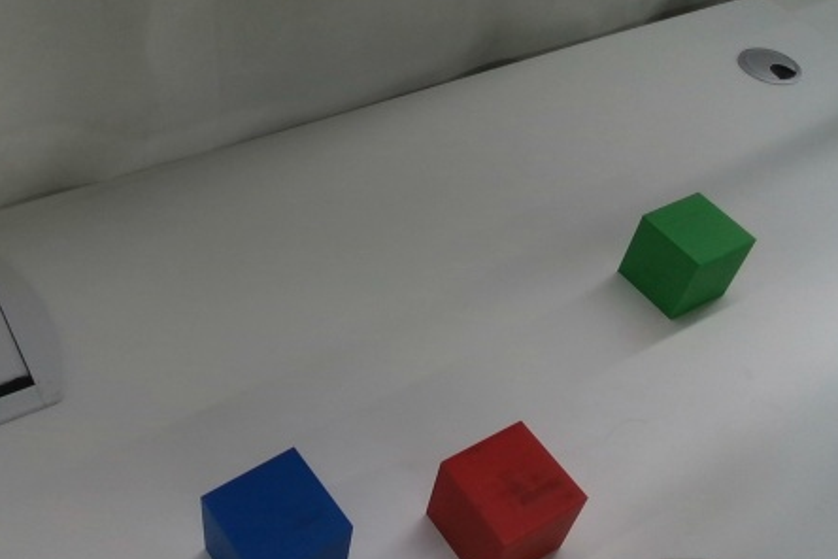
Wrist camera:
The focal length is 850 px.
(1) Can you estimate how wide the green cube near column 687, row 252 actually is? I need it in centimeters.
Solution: approx. 7cm
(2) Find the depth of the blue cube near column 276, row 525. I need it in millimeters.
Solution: approx. 363mm
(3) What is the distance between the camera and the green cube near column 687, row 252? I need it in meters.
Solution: approx. 0.48m
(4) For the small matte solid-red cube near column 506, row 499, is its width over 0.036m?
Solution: yes
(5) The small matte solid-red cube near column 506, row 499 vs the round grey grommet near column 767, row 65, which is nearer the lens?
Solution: the small matte solid-red cube
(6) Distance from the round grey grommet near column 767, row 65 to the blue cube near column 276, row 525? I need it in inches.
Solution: approx. 22in
